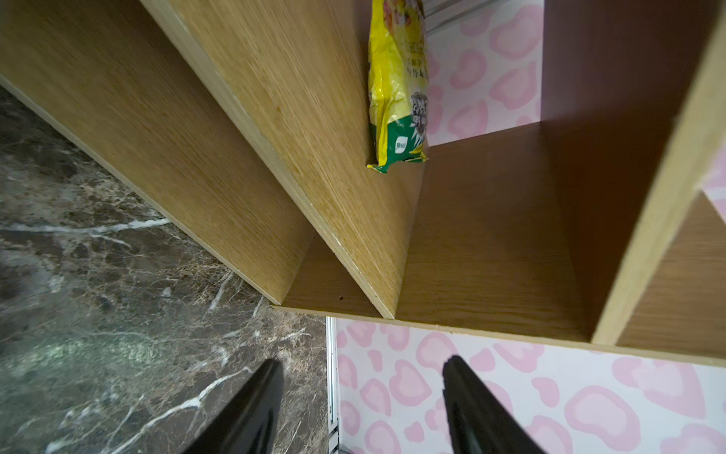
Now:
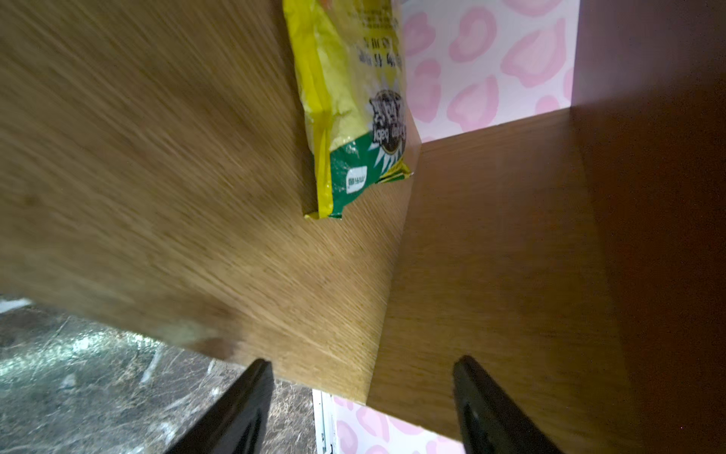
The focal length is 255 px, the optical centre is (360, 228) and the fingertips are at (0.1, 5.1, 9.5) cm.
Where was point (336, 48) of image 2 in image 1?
[397, 61]
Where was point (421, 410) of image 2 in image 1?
[437, 315]
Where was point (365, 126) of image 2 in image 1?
[409, 110]
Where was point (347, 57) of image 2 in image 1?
[402, 67]
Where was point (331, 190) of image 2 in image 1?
[386, 148]
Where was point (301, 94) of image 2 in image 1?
[370, 88]
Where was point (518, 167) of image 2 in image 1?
[502, 161]
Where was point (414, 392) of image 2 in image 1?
[432, 305]
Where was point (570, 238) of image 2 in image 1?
[539, 203]
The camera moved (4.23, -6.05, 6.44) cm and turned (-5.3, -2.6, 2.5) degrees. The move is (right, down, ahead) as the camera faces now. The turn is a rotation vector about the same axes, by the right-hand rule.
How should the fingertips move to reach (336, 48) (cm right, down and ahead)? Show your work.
In image 1: (397, 61)
Lens distortion: small
Without the rotation = (397, 61) rotated by (5.3, 2.6, -2.5) degrees = (403, 22)
Parallax in x = 403 - 336 = 67 px
Pixels from centre = 403 - 360 = 43 px
Depth = (focal length * move right - pixels from centre * move ahead) / parallax = (255 * 4.23 - 43 * 6.44) / 67 = (1078.65 - 276.92) / 67 = 801.73 / 67 = 12.0 cm
Right of the camera ≈ -1.1 cm
Down from the camera ≈ -7.9 cm
Offset = (right, down, depth) - fingertips = (-1.1, -7.9, 12.0) - (0.1, 5.1, 9.5) = (-1.2, -13.0, 2.5) cm
Between the fingers? no
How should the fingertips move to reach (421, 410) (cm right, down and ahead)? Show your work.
In image 1: (437, 315)
Lens distortion: small
Without the rotation = (437, 315) rotated by (5.3, 2.6, -2.5) degrees = (451, 287)
Parallax in y = 287 - 410 = -123 px
Pixels from centre = 287 - 228 = 59 px
Depth = (focal length * move down - pixels from centre * move ahead) / parallax = (255 * (-6.05) - 59 * 6.44) / (-123) = (-1542.75 - 379.96) / (-123) = -1922.71 / (-123) = 15.6 cm
Right of the camera ≈ 3.7 cm
Down from the camera ≈ 10.4 cm
Offset = (right, down, depth) - fingertips = (3.7, 10.4, 15.6) - (0.1, 5.1, 9.5) = (3.6, 5.3, 6.1) cm
Between the fingers? no
